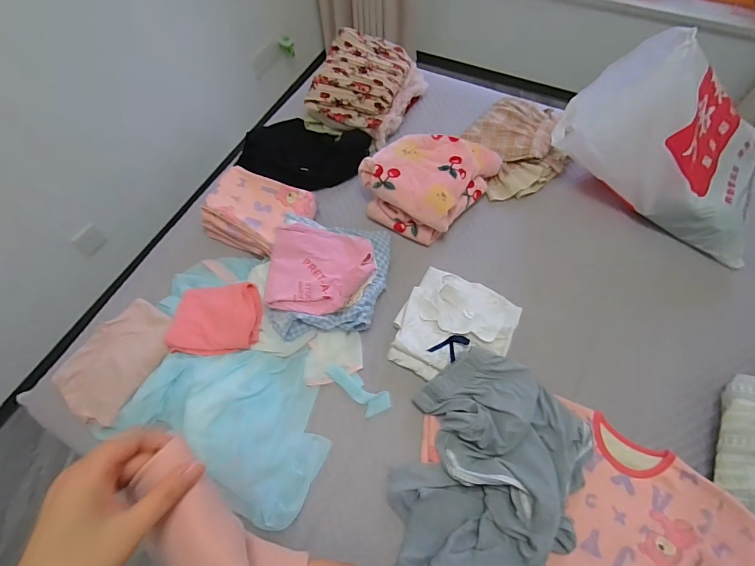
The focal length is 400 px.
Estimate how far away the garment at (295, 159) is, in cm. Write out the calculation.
Edges: (244, 141), (359, 164)
True size ≈ 34.5 cm
Apparent size = √((359 − 244)² + (164 − 141)²) = 117 px
Depth = focal length × true size / apparent size = 400 × 34.5 / 117 = 117.9 cm
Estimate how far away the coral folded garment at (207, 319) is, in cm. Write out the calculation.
Edges: (169, 324), (261, 323)
True size ≈ 20.9 cm
Apparent size = √((261 − 169)² + (324 − 323)²) = 92 px
Depth = focal length × true size / apparent size = 400 × 20.9 / 92 = 90.9 cm
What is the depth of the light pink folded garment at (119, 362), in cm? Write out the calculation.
Edges: (156, 306), (72, 413)
True size ≈ 29.9 cm
Apparent size = √((156 − 72)² + (413 − 306)²) = 136 px
Depth = focal length × true size / apparent size = 400 × 29.9 / 136 = 87.9 cm
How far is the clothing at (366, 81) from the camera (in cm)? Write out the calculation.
Edges: (367, 34), (328, 133)
True size ≈ 31.6 cm
Apparent size = √((367 − 328)² + (133 − 34)²) = 106 px
Depth = focal length × true size / apparent size = 400 × 31.6 / 106 = 119.2 cm
